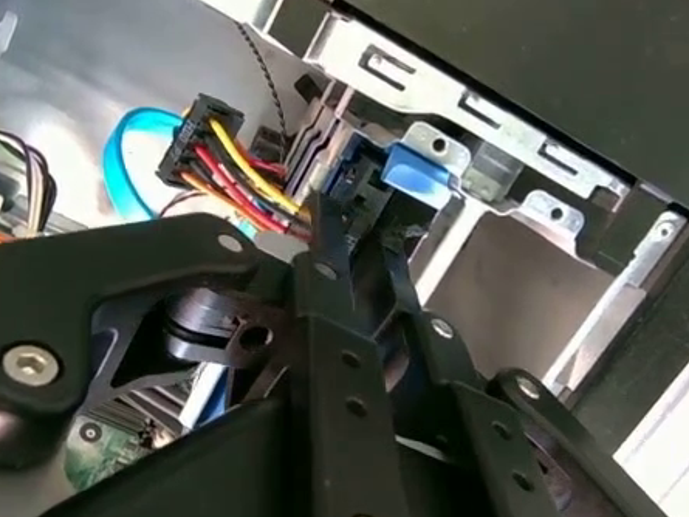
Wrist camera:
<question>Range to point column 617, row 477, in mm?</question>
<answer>About 105mm.</answer>
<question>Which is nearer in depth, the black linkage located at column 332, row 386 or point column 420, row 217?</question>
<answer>The black linkage located at column 332, row 386, I think.</answer>
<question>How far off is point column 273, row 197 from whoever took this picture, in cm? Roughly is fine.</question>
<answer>The depth is 15cm.</answer>
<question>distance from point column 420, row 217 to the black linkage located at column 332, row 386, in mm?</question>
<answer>~87mm</answer>
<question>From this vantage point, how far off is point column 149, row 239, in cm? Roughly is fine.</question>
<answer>Roughly 10cm from the viewpoint.</answer>
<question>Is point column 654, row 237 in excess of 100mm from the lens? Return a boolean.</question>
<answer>True</answer>
